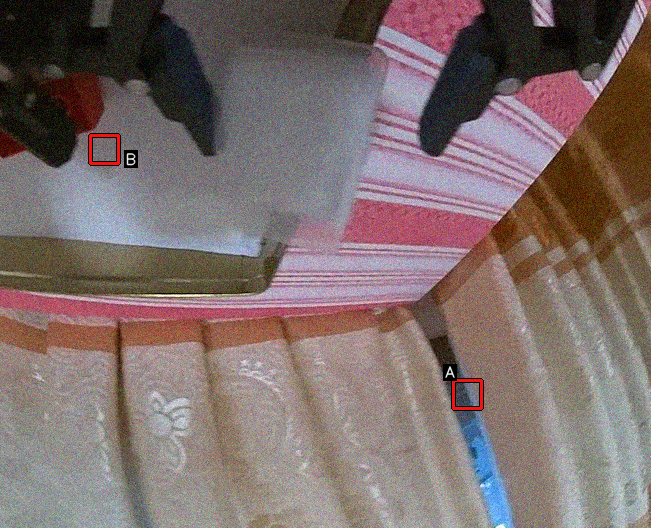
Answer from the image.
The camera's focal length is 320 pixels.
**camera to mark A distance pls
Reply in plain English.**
Looking through the camera, mark A is about 398 millimetres away.

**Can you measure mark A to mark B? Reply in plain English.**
The segment joining mark A and mark B has a length of 483 millimetres.

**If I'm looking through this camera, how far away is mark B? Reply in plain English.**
The z-distance from the camera to mark B is 133 millimetres.

